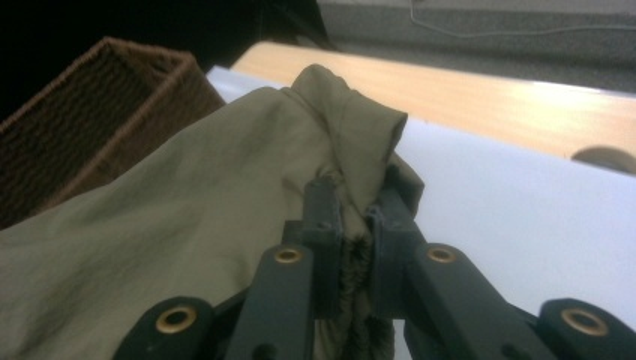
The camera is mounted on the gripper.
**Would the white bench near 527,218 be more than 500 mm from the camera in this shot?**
no

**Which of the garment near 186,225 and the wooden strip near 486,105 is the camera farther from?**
the wooden strip

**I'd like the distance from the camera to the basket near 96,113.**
about 516 mm

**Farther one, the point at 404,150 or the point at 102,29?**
the point at 102,29

